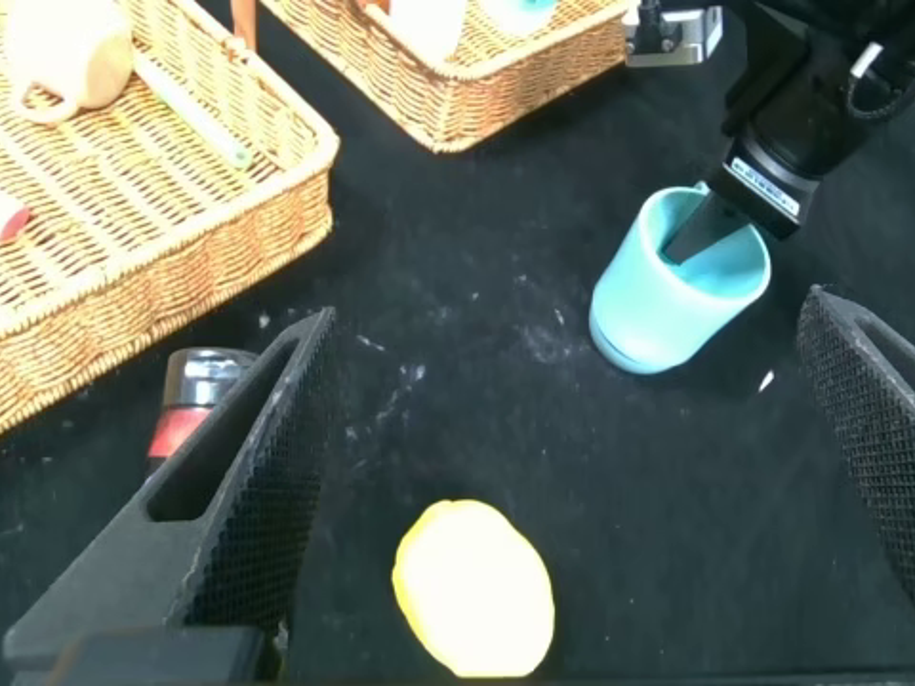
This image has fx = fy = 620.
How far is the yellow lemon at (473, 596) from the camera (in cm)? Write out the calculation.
Real size ≈ 6.0 cm
Edge pixels: (423, 647), (529, 541)
Apparent size = √((529 - 423)² + (647 - 541)²) = 150 px
Distance = focal length · real size / apparent size = 620 · 6.0 / 150 = 24.8 cm
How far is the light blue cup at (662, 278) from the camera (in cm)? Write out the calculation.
Real size ≈ 6.9 cm
Edge pixels: (622, 246), (721, 326)
Apparent size = √((721 - 622)² + (326 - 246)²) = 127 px
Distance = focal length · real size / apparent size = 620 · 6.9 / 127 = 33.7 cm
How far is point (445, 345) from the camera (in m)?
0.366
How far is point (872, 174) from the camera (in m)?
0.578
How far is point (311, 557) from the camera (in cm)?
28.8
